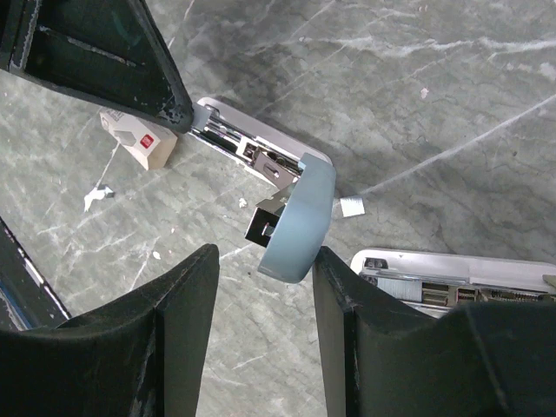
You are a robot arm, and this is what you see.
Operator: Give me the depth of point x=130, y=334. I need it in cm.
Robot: It's roughly 6.5 cm from the lens.
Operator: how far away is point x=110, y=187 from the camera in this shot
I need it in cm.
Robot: Close to 31.7 cm.
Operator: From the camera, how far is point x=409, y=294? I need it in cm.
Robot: 18.8 cm.
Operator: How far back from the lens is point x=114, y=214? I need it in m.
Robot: Close to 0.319 m.
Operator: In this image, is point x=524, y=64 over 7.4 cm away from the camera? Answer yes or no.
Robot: Yes
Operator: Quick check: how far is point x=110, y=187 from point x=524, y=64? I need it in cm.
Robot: approx 29.8 cm
